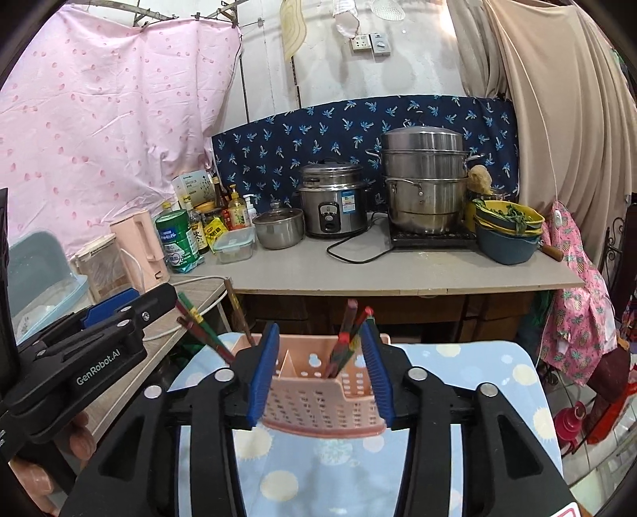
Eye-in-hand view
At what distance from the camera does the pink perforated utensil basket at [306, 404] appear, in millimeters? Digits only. 255
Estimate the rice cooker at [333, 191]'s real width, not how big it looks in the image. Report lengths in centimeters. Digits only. 22.3
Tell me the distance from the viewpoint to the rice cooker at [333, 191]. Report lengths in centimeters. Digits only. 79.2
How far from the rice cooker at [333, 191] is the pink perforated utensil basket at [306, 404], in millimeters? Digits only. 679
